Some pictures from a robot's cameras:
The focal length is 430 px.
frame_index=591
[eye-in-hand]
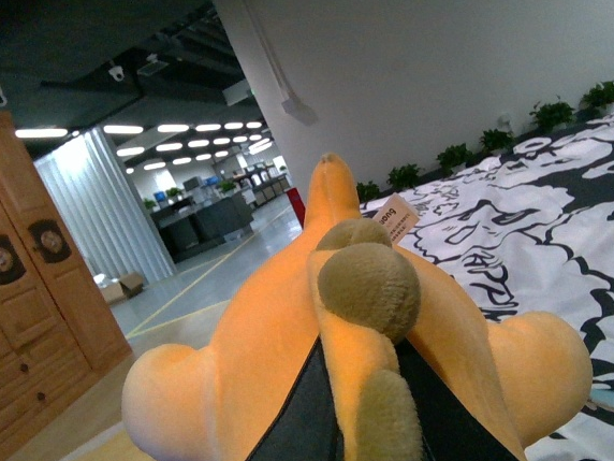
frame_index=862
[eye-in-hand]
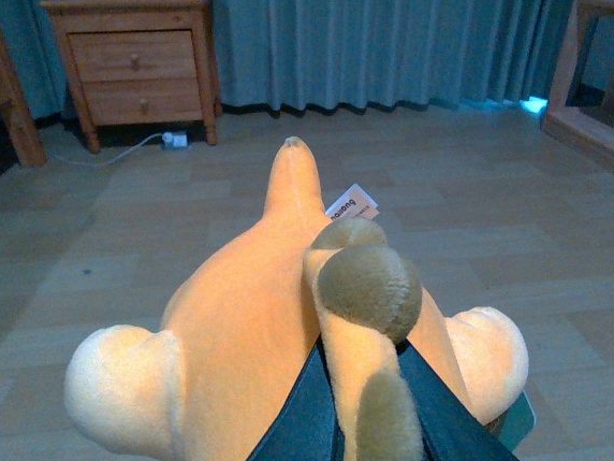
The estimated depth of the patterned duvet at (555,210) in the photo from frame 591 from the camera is 74.4 centimetres.
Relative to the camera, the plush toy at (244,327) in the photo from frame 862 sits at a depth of 13.1 centimetres.
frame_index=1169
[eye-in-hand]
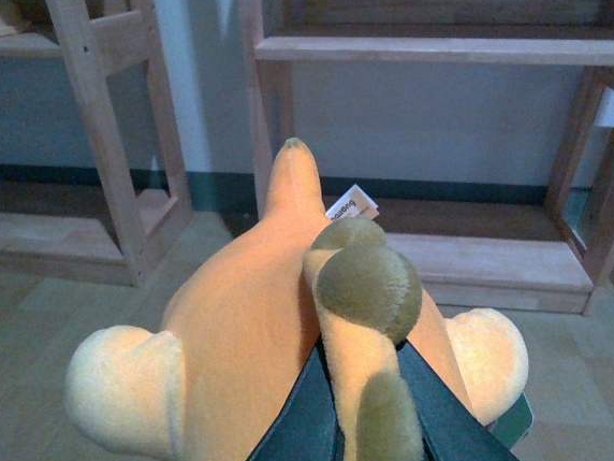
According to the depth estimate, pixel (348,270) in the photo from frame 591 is 8.3 centimetres from the camera.
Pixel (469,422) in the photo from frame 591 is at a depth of 6.4 centimetres.
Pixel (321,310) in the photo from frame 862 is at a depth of 8.1 centimetres.
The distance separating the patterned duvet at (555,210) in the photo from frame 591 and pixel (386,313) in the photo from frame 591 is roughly 79.3 centimetres.
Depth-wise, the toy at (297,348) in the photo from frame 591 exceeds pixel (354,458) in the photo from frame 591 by 5.2 centimetres.
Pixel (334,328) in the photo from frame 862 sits 7.7 centimetres from the camera.
